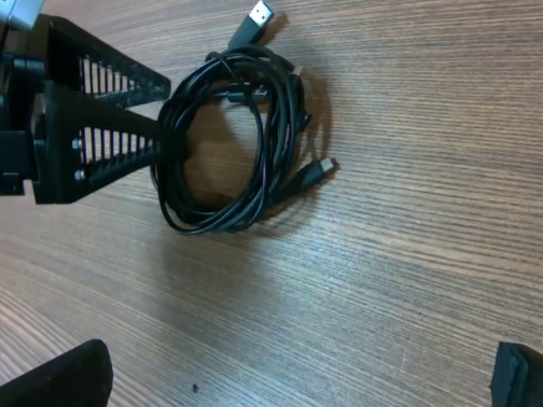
Q: Is the gripper to the left of the USB plug at (250, 30) in the image? Write 1 for yes and 0 for no.
A: 0
Q: What's the z-distance of the USB plug at (250, 30) from the camera in centimetres? Answer in a sentence.
A: Measured from the camera, the USB plug at (250, 30) is 26.8 cm away.
